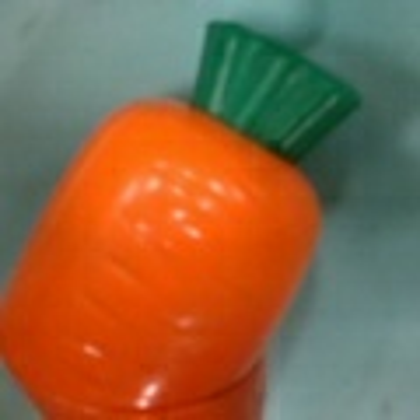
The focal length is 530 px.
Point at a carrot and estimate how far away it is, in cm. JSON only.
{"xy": [155, 281], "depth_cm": 6.1}
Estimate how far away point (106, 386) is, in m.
0.064
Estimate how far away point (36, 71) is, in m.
0.085
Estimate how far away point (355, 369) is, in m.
0.103
